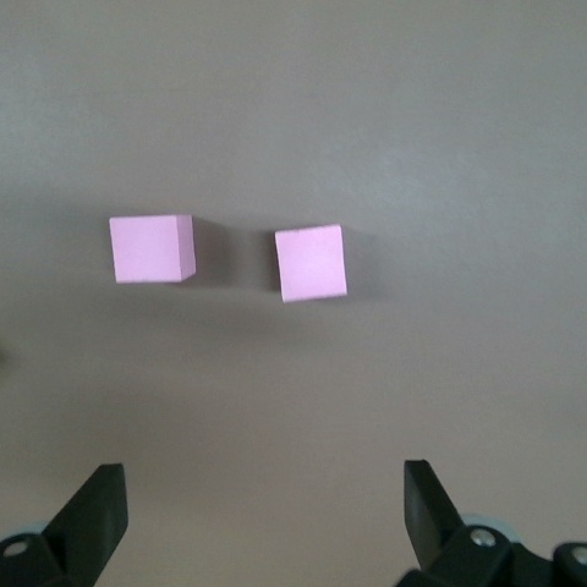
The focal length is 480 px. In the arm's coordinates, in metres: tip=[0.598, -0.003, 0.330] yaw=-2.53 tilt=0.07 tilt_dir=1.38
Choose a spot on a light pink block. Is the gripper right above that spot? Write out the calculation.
Light pink block: pixel (310, 251)
Spot straight below the gripper: (299, 300)
Offset right in the image ≈ 0.012 m
Offset up in the image ≈ 0.055 m
Image right, in the arm's axes = (cos(yaw), sin(yaw)) = (cos(-2.53), sin(-2.53)) = (-0.819, -0.574)
Image up, in the arm's axes = (-sin(yaw), cos(yaw)) = (0.574, -0.819)
Move = offset right × image right + offset up × image up = 0.012 × (-0.819, -0.574) + 0.055 × (0.574, -0.819) = (0.022, -0.052) m
Goal = tip + move = (0.598, -0.003) + (0.022, -0.052) = (0.620, -0.055) m
Length of the move = √(0.022² + (-0.052)²) = 0.056 m
Lined up (within 0.02 m)? 0.056 ≥ 0.02, so no
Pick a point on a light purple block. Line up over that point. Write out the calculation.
Light purple block: pixel (152, 245)
Spot straight below the gripper: (299, 300)
Offset right in the image ≈ -0.131 m
Offset up in the image ≈ 0.062 m
Image right, in the arm's axes = (cos(yaw), sin(yaw)) = (cos(-2.53), sin(-2.53)) = (-0.819, -0.574)
Image up, in the arm's axes = (-sin(yaw), cos(yaw)) = (0.574, -0.819)
Move = offset right × image right + offset up × image up = -0.131 × (-0.819, -0.574) + 0.062 × (0.574, -0.819) = (0.143, 0.024) m
Goal = tip + move = (0.598, -0.003) + (0.143, 0.024) = (0.741, 0.021) m
Length of the move = √(0.143² + 0.024²) = 0.145 m
Lined up before the move (within 0.02 m)? 0.145 ≥ 0.02, so no
